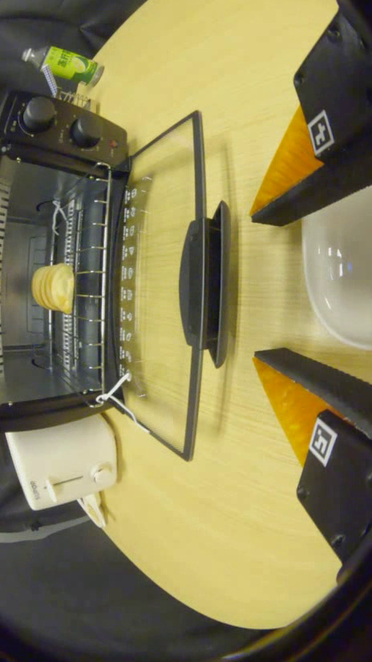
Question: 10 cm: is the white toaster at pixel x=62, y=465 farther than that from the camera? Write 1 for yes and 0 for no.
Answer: 1

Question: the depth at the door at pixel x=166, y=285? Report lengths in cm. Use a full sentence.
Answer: The door at pixel x=166, y=285 has a depth from the camera of 24.2 cm.

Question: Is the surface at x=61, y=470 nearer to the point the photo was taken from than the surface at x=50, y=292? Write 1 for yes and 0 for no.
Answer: 0

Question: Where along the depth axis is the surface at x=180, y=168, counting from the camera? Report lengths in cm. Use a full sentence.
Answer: The depth of the surface at x=180, y=168 is 21.1 cm.

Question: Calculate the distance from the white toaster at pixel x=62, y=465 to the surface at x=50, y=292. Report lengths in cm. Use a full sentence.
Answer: The actual distance between the white toaster at pixel x=62, y=465 and the surface at x=50, y=292 is close to 20.4 cm.

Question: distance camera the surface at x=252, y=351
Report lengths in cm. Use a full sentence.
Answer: The estimated depth of the surface at x=252, y=351 from the camera is 18.0 cm.

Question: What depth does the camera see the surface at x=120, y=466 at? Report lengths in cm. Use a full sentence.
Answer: The picture puts the surface at x=120, y=466 at a depth of 33.9 cm.

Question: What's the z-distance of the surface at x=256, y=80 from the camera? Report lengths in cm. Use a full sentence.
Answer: The surface at x=256, y=80 is at a depth of 13.4 cm.

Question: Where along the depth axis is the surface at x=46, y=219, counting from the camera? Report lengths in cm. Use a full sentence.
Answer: The depth of the surface at x=46, y=219 is 31.7 cm.

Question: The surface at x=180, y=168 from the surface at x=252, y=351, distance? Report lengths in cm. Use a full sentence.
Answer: Taking depth into account, the surface at x=180, y=168 and the surface at x=252, y=351 are 17.7 cm apart.

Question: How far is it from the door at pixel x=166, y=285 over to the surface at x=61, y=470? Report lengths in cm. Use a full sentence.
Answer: The vector from the door at pixel x=166, y=285 to the surface at x=61, y=470 has a length of 26.0 cm.

